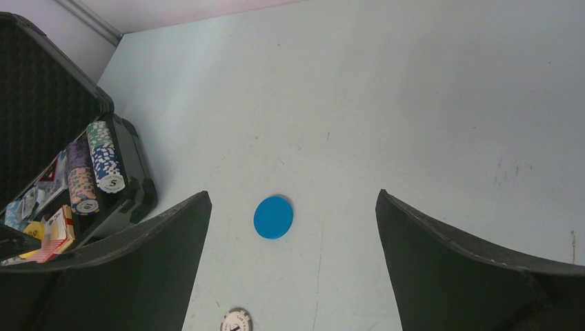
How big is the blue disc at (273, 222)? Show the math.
Actual size ≈ 4.9 cm
Edges: (273, 196), (273, 238)
Size in pixels = 238 − 196 = 42 px
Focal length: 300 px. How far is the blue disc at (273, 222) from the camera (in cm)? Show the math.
Distance from the camera = focal length × actual size ÷ size in pixels = 300 × 4.9 ÷ 42 = 35.0 cm
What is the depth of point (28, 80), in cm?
50.4
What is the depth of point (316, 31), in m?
0.439
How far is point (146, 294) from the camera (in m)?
0.084
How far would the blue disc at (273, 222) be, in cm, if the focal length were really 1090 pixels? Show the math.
Distance from the camera = focal length × actual size ÷ size in pixels = 1090 × 4.9 ÷ 42 = 127.2 cm
